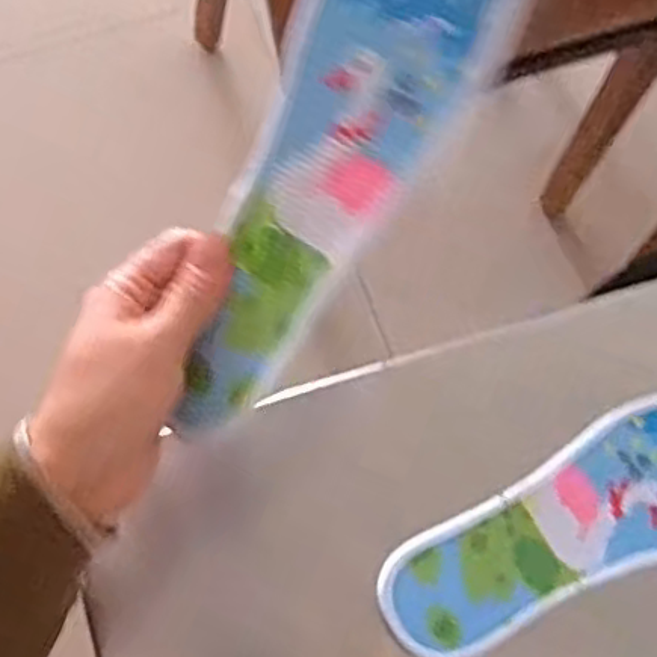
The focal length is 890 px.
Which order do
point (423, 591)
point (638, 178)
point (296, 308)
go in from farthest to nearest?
point (638, 178) → point (423, 591) → point (296, 308)

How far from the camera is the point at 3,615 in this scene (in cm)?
32.1

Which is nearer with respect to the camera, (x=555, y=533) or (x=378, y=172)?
(x=378, y=172)

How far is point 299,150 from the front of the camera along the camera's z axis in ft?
1.099

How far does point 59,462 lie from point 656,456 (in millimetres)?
316

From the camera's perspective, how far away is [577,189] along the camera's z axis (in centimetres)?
118.3

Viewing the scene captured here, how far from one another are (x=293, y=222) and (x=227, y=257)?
0.101 ft

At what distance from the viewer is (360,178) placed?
0.325 meters

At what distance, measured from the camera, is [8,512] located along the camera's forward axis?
0.299 metres

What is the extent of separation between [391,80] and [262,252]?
0.076m

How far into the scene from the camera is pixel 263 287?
340 mm

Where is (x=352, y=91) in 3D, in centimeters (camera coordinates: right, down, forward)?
(0.8, -8.4, 32.7)

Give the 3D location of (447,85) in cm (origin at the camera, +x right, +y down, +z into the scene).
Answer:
(3.8, -8.0, 30.6)

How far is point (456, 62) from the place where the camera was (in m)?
0.306

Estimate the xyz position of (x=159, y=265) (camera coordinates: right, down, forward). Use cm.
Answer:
(-6.7, -2.5, 35.1)

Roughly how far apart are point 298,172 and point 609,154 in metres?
0.861

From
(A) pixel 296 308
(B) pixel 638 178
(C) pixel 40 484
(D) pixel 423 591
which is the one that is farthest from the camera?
(B) pixel 638 178

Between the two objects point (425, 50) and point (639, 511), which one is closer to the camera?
point (425, 50)

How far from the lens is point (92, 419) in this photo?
311 millimetres

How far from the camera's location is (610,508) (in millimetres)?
469

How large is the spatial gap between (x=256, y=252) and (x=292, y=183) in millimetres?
29

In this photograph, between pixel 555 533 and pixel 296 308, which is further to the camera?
pixel 555 533

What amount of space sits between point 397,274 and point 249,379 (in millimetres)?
611
